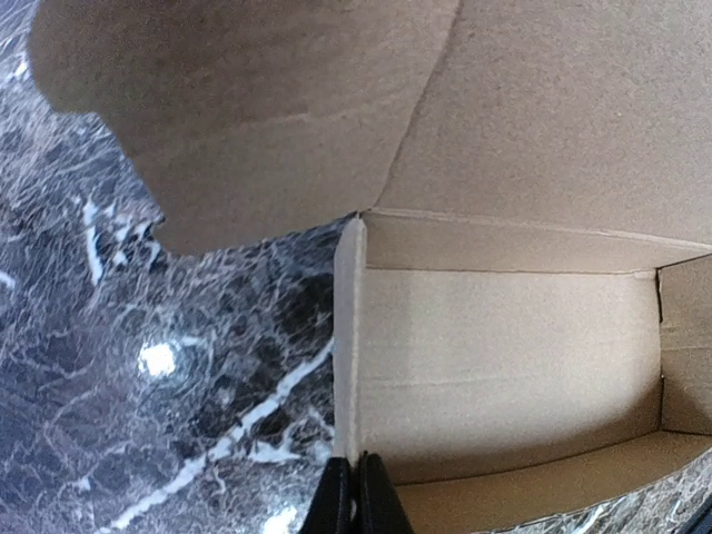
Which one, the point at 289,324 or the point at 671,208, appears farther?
the point at 289,324

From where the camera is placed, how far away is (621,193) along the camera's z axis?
0.262 feet

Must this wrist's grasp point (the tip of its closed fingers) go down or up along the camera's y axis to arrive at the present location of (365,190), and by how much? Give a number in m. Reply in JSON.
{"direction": "up", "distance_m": 0.070}

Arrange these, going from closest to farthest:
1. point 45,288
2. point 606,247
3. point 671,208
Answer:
point 671,208 < point 606,247 < point 45,288

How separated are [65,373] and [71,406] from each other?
0.051 feet

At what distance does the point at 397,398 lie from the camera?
138 mm

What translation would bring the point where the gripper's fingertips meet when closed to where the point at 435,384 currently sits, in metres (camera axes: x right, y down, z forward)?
(0.032, -0.010, 0.047)

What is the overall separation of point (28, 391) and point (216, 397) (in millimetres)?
102

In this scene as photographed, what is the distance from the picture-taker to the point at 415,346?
0.143 meters

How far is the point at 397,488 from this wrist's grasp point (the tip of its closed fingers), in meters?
0.055

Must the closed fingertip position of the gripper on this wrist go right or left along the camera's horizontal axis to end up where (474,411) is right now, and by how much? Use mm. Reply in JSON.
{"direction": "right", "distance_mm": 48}

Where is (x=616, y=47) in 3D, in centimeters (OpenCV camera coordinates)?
(3.9, -3.2, 3.9)

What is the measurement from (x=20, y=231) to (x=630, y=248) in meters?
0.276

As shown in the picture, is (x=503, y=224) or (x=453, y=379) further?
(x=453, y=379)

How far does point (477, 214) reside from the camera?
93 millimetres

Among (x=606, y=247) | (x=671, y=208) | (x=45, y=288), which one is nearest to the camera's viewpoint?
(x=671, y=208)

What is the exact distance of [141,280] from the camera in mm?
145

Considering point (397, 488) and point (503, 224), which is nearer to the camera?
point (503, 224)

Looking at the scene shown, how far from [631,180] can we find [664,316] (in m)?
0.133

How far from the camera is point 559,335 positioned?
0.148 metres

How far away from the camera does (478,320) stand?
146mm

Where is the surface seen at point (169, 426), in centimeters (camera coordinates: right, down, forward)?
(-7.3, 6.5, 13.8)

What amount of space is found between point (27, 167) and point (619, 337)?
0.313 m

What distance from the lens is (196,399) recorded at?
0.461 feet

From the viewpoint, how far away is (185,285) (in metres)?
0.146

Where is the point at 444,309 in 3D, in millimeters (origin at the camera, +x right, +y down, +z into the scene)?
(38, 16, 146)

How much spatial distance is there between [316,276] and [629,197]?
0.114 metres
